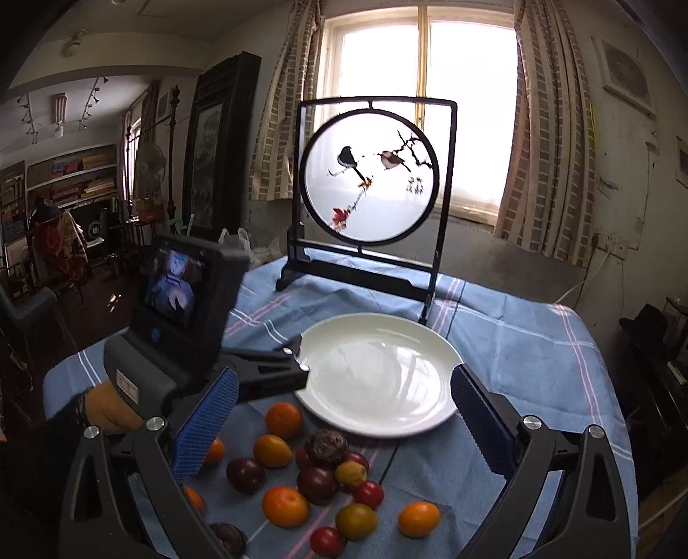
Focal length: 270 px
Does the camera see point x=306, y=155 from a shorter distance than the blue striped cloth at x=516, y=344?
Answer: no
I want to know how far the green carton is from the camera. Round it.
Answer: I can't spot any green carton.
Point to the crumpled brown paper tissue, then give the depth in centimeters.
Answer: I don't see any crumpled brown paper tissue in this image.
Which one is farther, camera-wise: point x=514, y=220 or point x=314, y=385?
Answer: point x=514, y=220
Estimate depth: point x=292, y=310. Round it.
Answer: 50 centimetres
